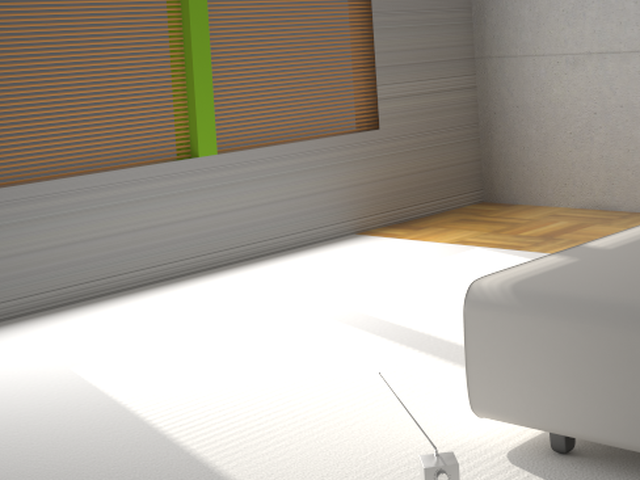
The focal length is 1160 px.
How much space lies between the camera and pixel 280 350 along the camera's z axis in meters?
5.12

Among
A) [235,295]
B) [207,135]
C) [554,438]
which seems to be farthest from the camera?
[207,135]

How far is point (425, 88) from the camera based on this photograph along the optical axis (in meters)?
8.18

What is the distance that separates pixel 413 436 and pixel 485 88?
4.97 metres

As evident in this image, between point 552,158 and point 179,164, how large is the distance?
9.34 feet

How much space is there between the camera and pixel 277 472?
375 cm

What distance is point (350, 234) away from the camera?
7774 millimetres

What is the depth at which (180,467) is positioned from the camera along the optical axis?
153 inches

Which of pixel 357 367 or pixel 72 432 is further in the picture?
pixel 357 367

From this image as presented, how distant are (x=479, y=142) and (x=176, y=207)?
2781 mm

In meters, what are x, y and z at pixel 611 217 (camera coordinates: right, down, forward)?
(1.94, -0.14, 7.67)

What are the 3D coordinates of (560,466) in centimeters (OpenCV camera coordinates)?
(72, 67, 357)

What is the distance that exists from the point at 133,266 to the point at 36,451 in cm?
253

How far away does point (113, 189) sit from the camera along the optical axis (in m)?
6.48

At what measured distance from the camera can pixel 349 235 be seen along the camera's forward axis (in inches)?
306

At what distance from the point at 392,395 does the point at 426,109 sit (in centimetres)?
412

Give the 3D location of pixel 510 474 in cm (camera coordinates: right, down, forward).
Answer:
(57, 69, 355)

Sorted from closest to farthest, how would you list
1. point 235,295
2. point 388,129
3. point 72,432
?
1. point 72,432
2. point 235,295
3. point 388,129

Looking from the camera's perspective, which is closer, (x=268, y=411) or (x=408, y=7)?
(x=268, y=411)

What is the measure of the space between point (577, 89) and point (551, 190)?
77 centimetres

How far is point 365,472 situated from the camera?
12.1 feet

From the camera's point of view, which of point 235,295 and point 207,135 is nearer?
point 235,295

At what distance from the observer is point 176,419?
171 inches
